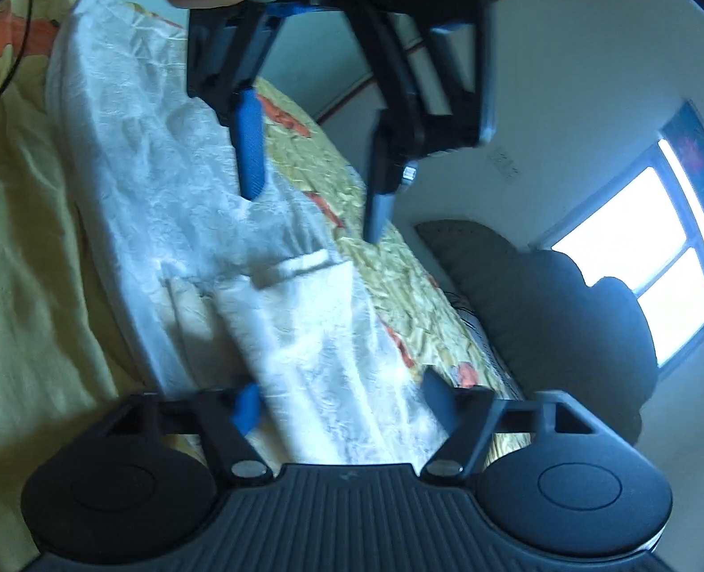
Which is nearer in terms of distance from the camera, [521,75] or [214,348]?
[214,348]

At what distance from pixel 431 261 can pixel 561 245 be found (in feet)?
2.174

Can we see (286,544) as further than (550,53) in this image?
No

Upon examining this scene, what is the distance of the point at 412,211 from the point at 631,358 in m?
1.356

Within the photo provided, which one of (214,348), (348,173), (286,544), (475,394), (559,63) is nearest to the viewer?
(286,544)

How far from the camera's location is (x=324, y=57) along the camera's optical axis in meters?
1.122

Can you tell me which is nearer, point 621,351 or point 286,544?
point 286,544

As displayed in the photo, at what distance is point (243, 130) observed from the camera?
0.450 feet

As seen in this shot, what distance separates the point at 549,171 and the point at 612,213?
0.422 metres

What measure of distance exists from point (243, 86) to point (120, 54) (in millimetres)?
208

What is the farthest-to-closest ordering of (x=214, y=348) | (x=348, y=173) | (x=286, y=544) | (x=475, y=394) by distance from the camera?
(x=348, y=173) > (x=214, y=348) > (x=475, y=394) > (x=286, y=544)

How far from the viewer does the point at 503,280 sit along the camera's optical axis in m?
1.381

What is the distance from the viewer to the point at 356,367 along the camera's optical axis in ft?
0.679

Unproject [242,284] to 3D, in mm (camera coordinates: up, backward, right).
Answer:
(1, -155, -53)

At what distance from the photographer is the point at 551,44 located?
1141 millimetres

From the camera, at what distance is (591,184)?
1.247 meters

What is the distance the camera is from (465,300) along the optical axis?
4.543 feet

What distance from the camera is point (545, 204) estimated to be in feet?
4.357

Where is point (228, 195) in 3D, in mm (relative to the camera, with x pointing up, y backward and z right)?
(65, -219, -87)

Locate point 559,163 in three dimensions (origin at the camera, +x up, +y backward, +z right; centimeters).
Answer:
(58.6, -127.5, 98.1)

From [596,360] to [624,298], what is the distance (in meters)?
0.334

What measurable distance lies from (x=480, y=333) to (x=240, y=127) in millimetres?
1192

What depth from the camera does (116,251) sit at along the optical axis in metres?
0.109
